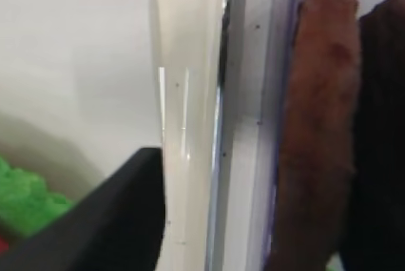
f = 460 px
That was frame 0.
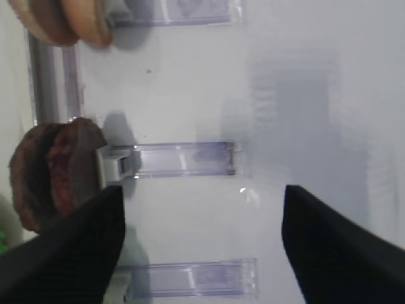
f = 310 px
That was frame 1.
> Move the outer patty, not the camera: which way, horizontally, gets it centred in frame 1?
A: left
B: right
B
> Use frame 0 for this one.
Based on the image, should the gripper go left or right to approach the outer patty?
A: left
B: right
B
